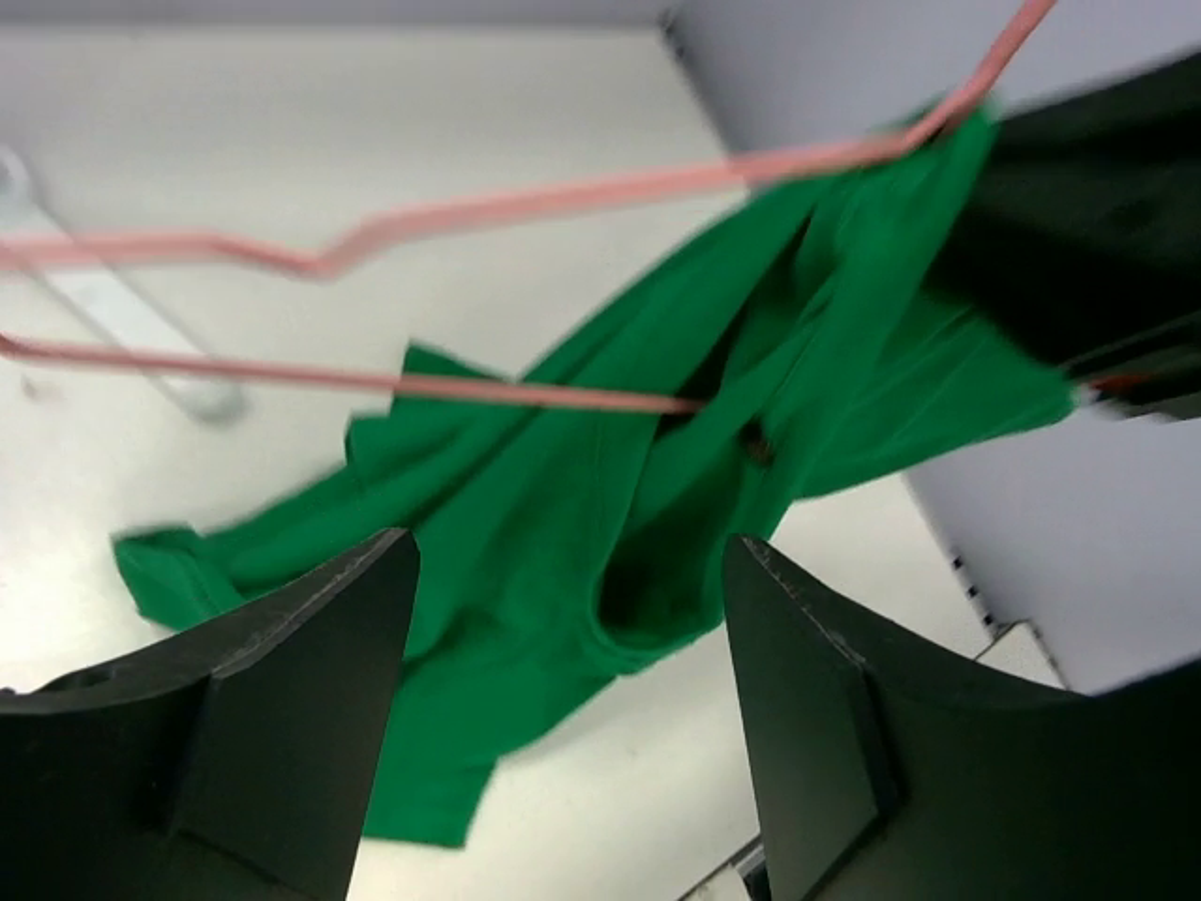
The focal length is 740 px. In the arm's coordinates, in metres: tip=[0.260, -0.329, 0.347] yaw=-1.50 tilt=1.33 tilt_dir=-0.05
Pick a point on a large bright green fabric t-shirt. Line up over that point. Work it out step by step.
Large bright green fabric t-shirt: pixel (774, 282)
Where the gripper would land: (332, 698)
Offset right in the picture ≈ 0.066 m
Offset up in the picture ≈ 0.090 m
Picture right, in the arm's axes = (cos(yaw), sin(yaw)) = (cos(-1.50), sin(-1.50)) = (0.071, -0.997)
Picture up, in the arm's axes = (-sin(yaw), cos(yaw)) = (0.997, 0.071)
Move = offset right * picture right + offset up * picture up = 0.066 * (0.071, -0.997) + 0.090 * (0.997, 0.071) = (0.094, -0.059) m
Target = tip + move = (0.260, -0.329) + (0.094, -0.059) = (0.354, -0.388) m
Distance to move = sqrt(0.094^2 + (-0.059)^2) = 0.111 m
Already lined up (within 0.02 m)? 0.111 >= 0.02, so no
